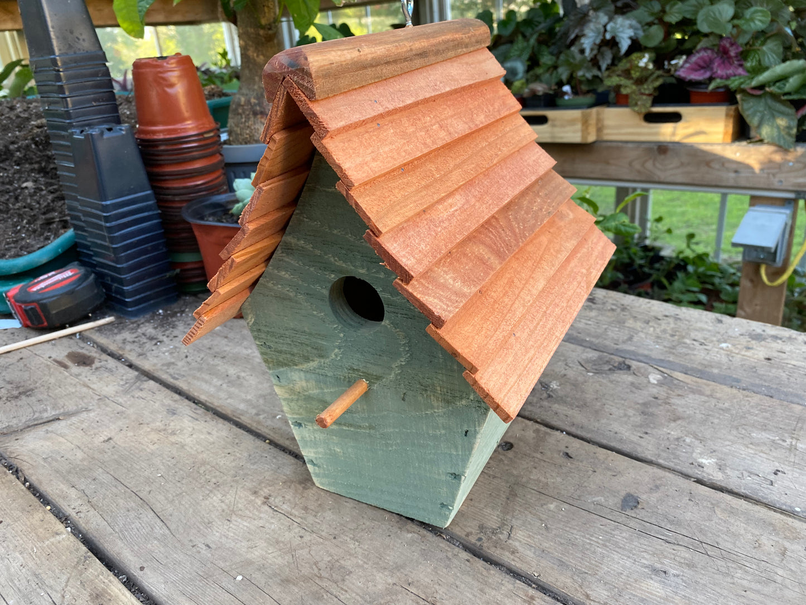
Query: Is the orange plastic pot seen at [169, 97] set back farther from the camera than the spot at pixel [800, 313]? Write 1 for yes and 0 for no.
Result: 0
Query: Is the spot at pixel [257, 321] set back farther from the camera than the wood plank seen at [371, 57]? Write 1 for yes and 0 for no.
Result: 1
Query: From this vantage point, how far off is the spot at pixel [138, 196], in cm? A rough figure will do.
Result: 77
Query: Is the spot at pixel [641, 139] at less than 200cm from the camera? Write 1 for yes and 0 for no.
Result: 1
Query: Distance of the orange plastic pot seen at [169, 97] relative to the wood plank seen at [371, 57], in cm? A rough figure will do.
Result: 43
